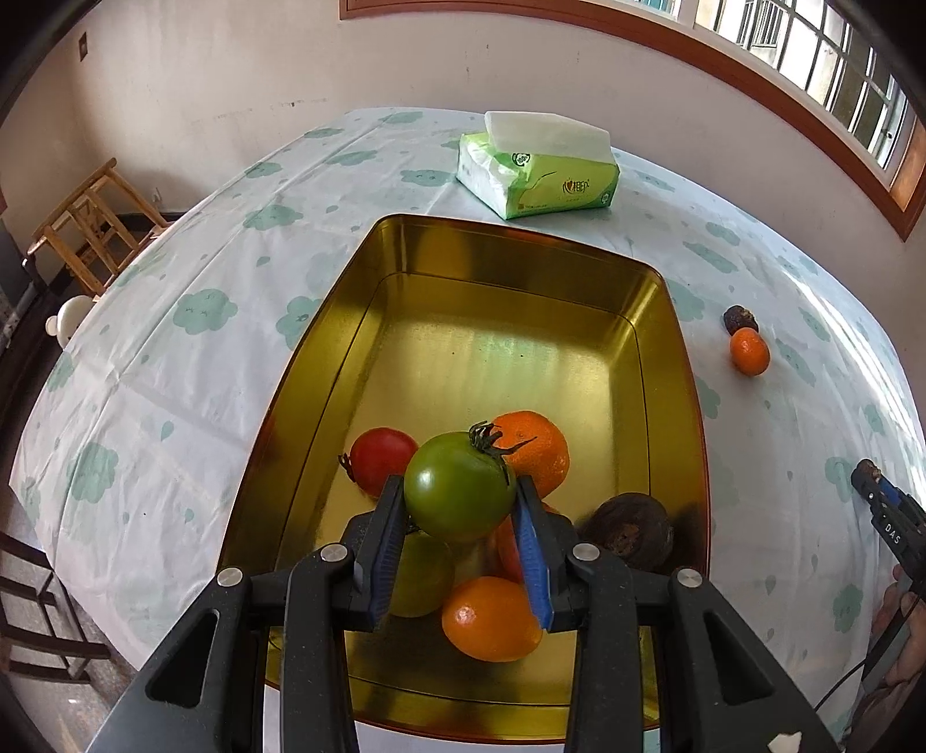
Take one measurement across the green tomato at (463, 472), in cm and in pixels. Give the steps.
Real size: about 3.9 cm
Edges: (442, 540), (481, 421)
Size in the image = sqrt((481 - 442)^2 + (540 - 421)^2) = 125 px
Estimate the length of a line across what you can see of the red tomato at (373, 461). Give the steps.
Real size: about 2.9 cm
Edges: (353, 480), (404, 433)
Size in the image = sqrt((404 - 353)^2 + (480 - 433)^2) = 69 px
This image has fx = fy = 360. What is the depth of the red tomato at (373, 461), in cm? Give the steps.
Depth = focal length * real size / size in the image = 360 * 2.9 / 69 = 15.1 cm
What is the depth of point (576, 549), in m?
0.077
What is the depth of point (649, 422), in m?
0.184
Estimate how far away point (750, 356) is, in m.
0.196
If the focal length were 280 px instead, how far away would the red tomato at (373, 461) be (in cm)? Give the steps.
Depth = focal length * real size / size in the image = 280 * 2.9 / 69 = 11.8 cm
